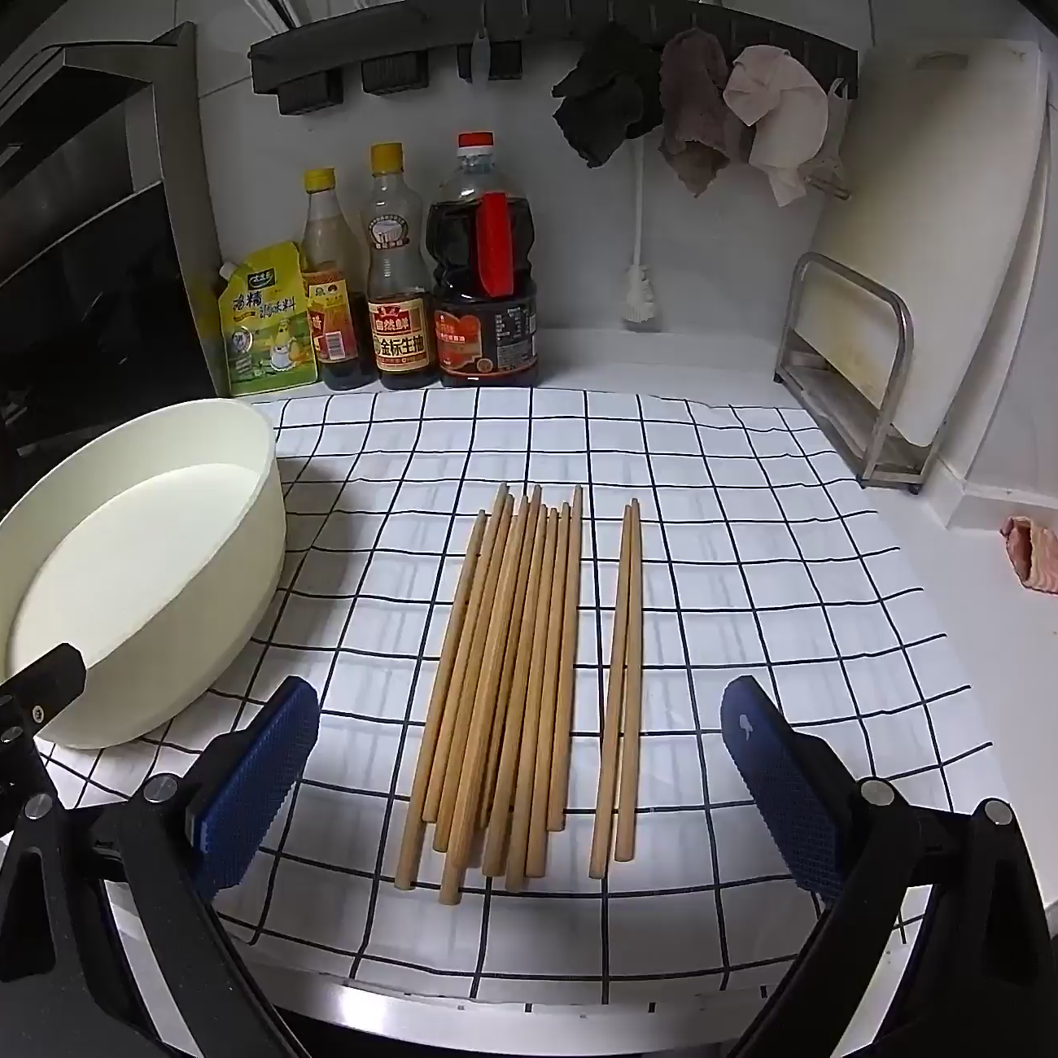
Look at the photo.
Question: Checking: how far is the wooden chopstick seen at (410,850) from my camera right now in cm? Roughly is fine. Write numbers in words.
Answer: Eighteen centimetres.

